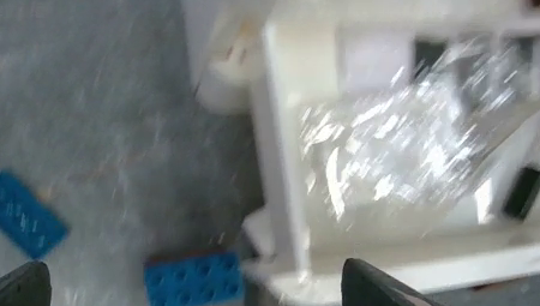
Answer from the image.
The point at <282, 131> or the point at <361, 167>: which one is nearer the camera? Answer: The point at <282, 131>, by the look of it.
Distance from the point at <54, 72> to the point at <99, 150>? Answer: Around 0.066 m.
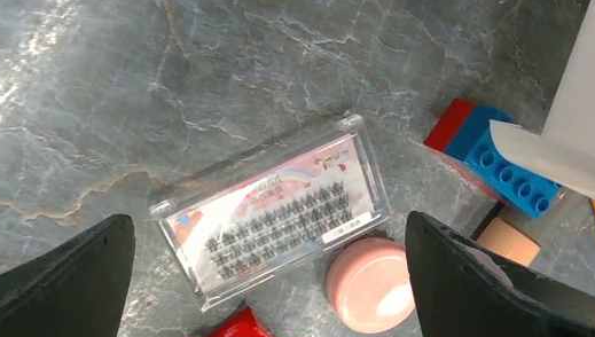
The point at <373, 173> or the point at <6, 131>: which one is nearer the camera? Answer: The point at <6, 131>, by the look of it.
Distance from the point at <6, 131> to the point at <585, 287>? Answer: Around 0.379 m.
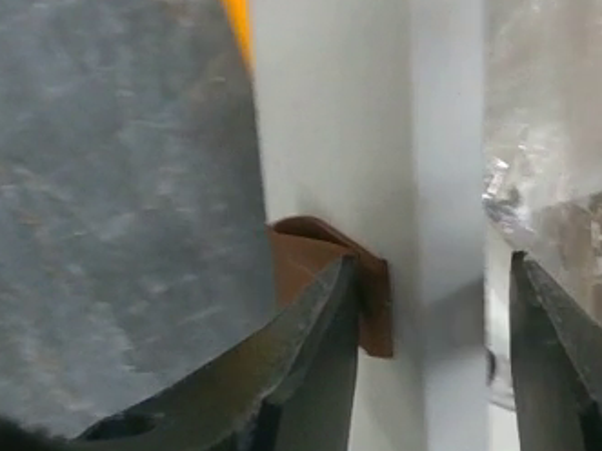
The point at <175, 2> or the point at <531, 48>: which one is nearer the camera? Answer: The point at <531, 48>, by the look of it.
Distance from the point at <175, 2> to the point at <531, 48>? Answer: Around 0.114 m.
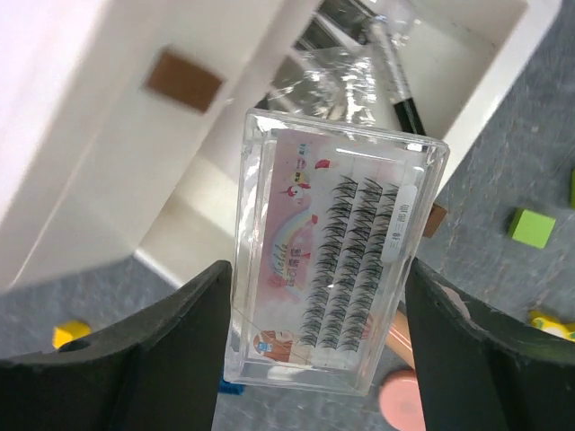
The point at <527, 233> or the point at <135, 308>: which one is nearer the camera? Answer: The point at <527, 233>, by the look of it.
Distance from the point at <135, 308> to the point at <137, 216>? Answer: Around 0.264 m.
